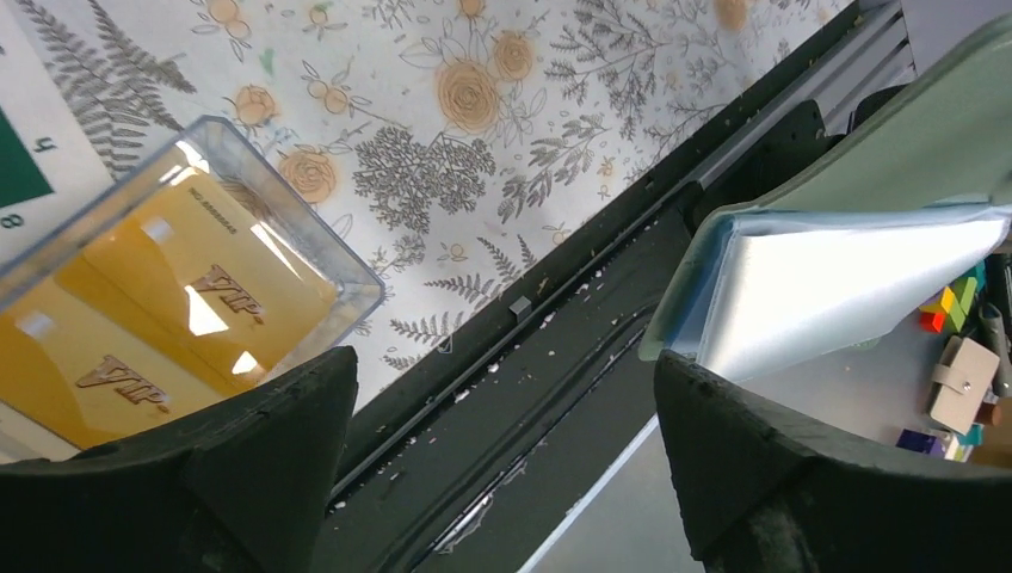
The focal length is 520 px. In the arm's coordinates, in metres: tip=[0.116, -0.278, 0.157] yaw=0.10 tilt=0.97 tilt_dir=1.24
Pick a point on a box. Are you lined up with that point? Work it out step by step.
Box: pixel (195, 285)
Where the gripper would land, going straight down: (361, 320)
Error right in the image ≈ -0.077 m
Error up in the image ≈ 0.020 m
Image right, in the arm's axes = (cos(yaw), sin(yaw)) = (cos(0.10), sin(0.10)) = (0.995, 0.100)
Image up, in the arm's axes = (-sin(yaw), cos(yaw)) = (-0.100, 0.995)
Move = error right · image right + error up · image up = -0.077 · (0.995, 0.100) + 0.020 · (-0.100, 0.995) = (-0.079, 0.012) m
Goal = tip + move = (0.116, -0.278) + (-0.079, 0.012) = (0.037, -0.266) m
Distance to move = √((-0.079)² + 0.012²) = 0.080 m
Lined up (within 0.02 m)? 0.080 ≥ 0.02, so no
